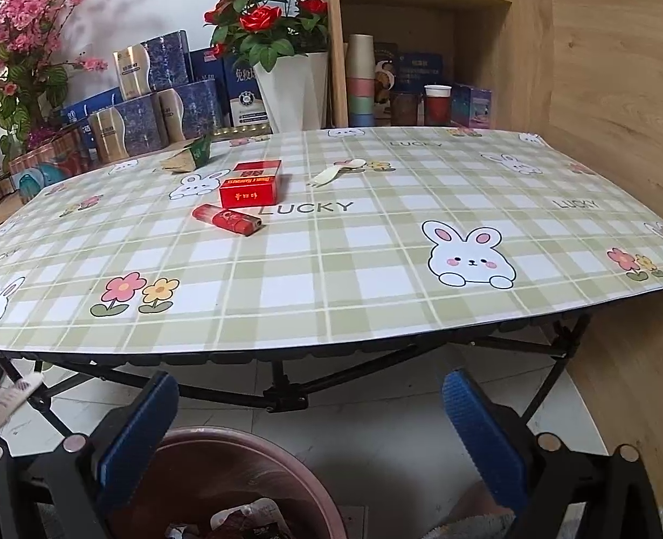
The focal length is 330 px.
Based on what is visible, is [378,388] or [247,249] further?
[378,388]

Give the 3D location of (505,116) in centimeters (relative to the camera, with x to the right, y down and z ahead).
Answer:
(44.1, -38.7, 69.0)

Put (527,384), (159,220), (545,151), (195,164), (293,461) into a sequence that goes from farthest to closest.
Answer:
(527,384) > (545,151) > (195,164) > (159,220) > (293,461)

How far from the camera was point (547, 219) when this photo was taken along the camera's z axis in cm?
30.0

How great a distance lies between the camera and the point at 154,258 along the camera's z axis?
267 millimetres

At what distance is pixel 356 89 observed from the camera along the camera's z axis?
0.657 m

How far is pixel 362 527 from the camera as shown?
0.422 metres

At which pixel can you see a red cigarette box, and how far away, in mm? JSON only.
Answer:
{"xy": [250, 184], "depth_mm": 325}

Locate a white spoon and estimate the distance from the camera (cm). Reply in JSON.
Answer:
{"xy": [336, 170], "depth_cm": 39.4}

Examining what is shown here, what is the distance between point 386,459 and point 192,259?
53.3 centimetres

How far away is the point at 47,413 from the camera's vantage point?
33.8cm

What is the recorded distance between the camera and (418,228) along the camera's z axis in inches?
11.21

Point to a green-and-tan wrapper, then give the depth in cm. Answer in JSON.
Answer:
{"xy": [191, 155], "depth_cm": 45.6}

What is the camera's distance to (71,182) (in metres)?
0.568

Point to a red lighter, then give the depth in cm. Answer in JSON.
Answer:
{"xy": [228, 219], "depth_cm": 29.2}

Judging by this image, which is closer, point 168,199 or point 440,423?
point 168,199

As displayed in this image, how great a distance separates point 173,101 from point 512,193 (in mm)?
860

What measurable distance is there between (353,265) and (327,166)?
0.757ft

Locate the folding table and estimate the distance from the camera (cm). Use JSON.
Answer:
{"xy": [365, 271], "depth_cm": 23.6}

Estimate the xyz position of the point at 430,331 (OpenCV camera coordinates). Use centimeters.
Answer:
(5.8, 3.6, 18.6)

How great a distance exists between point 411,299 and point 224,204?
8.70 inches

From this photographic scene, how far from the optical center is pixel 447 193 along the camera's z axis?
34.8 centimetres
